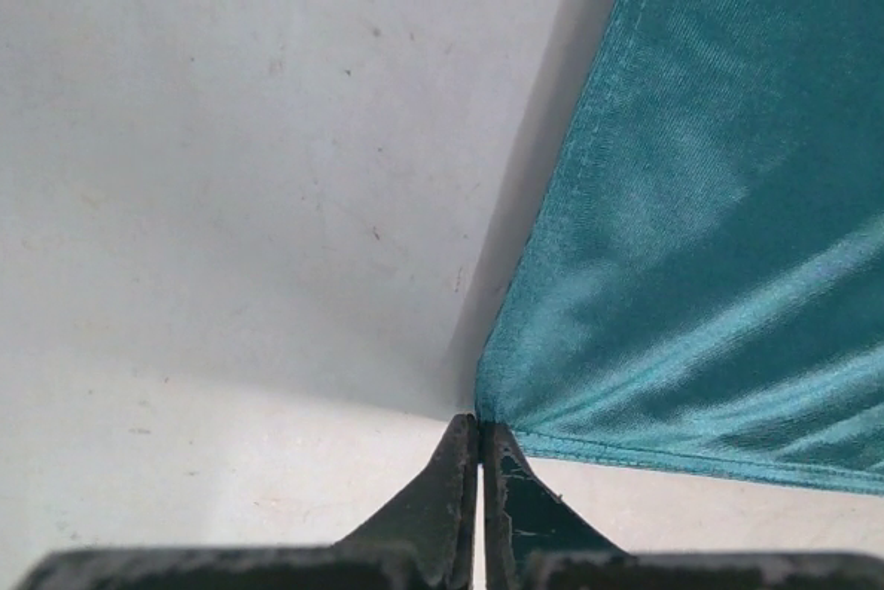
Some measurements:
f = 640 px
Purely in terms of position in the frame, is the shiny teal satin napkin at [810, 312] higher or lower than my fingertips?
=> higher
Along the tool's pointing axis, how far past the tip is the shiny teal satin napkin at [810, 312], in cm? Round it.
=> 3
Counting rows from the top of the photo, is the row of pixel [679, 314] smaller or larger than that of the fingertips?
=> smaller
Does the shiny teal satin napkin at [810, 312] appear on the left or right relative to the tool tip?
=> right
